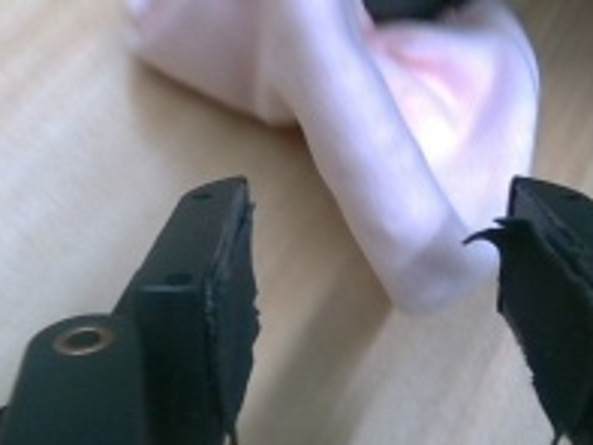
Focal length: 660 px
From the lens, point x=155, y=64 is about 6.4 in away.
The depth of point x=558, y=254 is 3.2 in.
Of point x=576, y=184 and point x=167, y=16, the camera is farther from point x=576, y=184.
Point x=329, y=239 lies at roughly 6.0 in from the camera.
